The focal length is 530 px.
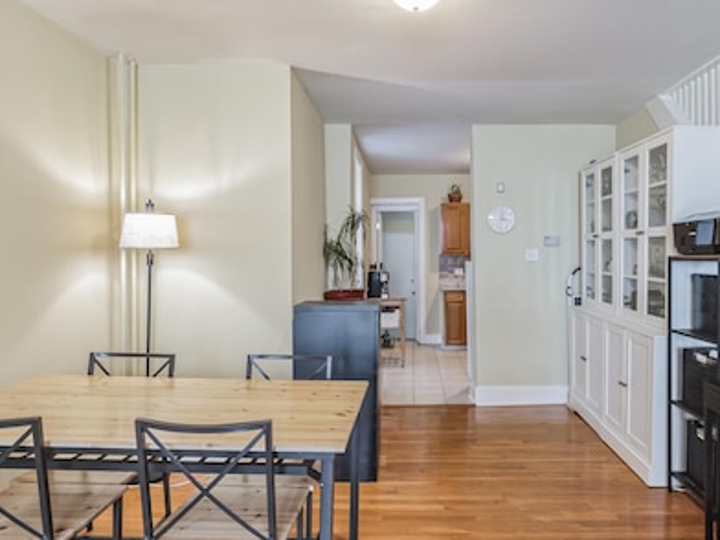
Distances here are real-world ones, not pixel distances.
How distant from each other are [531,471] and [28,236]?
2.93 m

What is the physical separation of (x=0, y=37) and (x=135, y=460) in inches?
73.1

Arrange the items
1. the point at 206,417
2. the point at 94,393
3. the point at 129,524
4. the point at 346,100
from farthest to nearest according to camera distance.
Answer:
the point at 346,100 > the point at 129,524 > the point at 94,393 > the point at 206,417

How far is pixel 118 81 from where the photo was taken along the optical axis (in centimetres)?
316

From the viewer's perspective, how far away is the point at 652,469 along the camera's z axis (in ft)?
9.41

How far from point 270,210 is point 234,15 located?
1086 millimetres

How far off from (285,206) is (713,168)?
244 cm

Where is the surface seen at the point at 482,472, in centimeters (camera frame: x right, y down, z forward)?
(75, 122, 317)

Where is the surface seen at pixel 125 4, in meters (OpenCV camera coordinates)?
(-1.02, -1.17, 2.46)

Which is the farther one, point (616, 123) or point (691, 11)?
point (616, 123)

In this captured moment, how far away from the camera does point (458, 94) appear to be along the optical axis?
359 centimetres

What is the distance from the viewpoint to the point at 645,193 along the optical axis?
3.08 metres

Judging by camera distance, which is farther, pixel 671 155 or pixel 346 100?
pixel 346 100

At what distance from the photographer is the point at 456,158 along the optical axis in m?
6.24

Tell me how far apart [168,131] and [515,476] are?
2.88 m

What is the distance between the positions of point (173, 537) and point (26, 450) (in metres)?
0.52

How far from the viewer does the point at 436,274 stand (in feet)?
25.5

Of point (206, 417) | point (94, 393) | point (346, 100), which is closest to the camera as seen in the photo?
point (206, 417)

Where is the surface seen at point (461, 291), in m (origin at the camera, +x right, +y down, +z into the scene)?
(1.47, 0.29, 7.41)

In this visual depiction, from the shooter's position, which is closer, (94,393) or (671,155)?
(94,393)

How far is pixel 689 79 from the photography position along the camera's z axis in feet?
10.4

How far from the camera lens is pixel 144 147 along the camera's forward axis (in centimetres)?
326

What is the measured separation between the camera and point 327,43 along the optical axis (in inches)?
109
